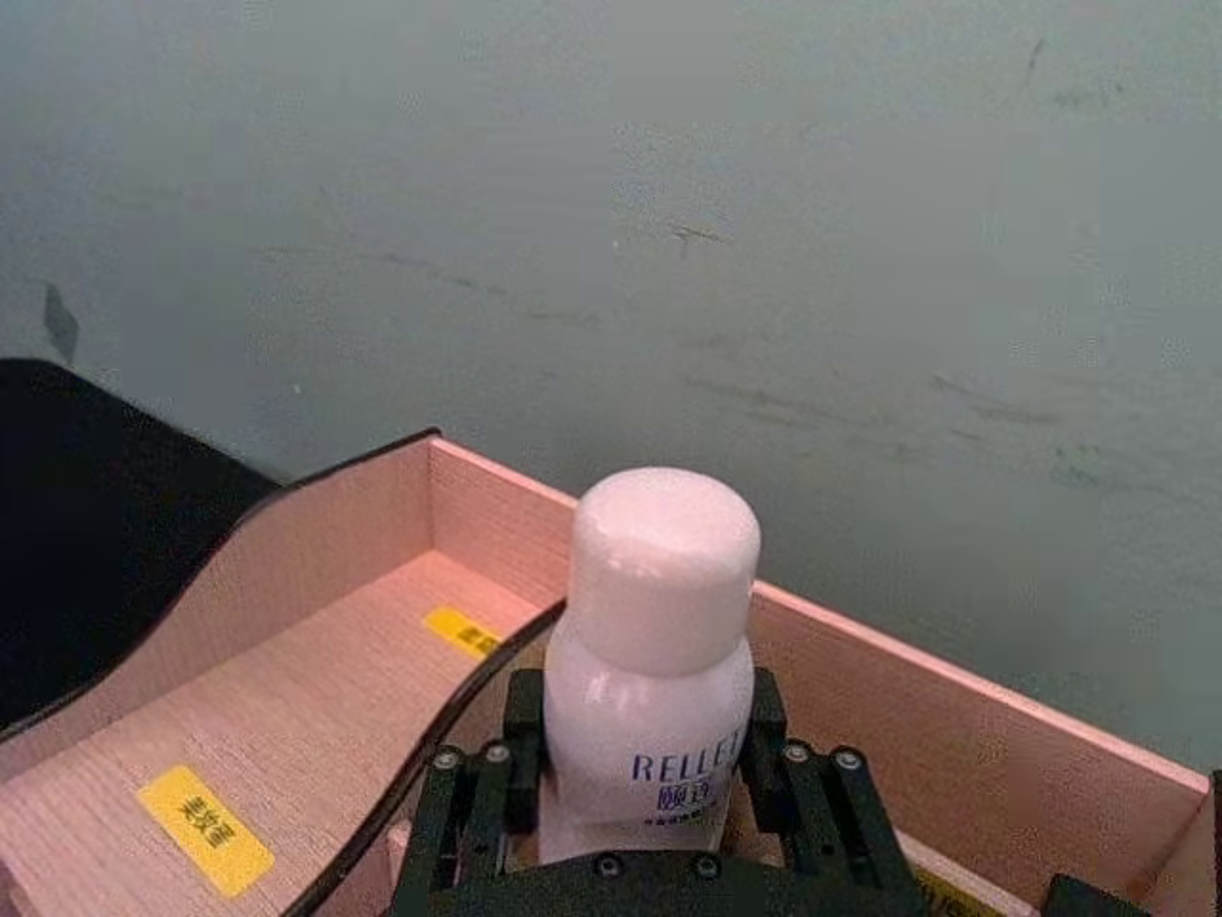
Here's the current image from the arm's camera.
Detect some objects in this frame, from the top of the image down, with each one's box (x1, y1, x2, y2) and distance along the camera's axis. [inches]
1. yellow label sticker: [424, 606, 500, 659], 11.5 in
2. yellow label sticker: [137, 766, 275, 898], 8.0 in

